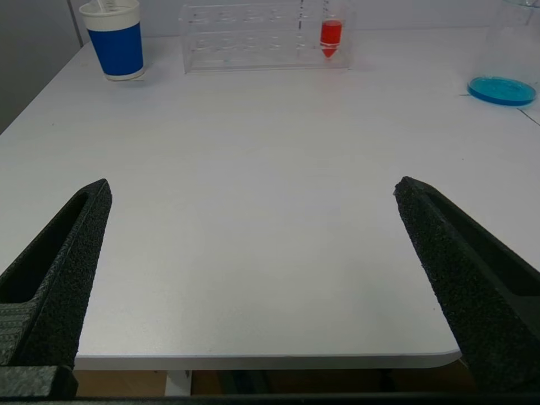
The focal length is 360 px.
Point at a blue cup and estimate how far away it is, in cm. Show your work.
Pixel: (116, 39)
Opposite edges: (91, 41), (140, 38)
Size in the image = sqrt((140 - 91)^2 + (41 - 38)^2) = 49 px
True size: about 6.7 cm
Distance = focal length * true size / size in the image = 360 * 6.7 / 49 = 49.2 cm
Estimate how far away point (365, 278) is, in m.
0.250
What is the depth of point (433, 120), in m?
0.401
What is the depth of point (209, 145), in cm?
38.4
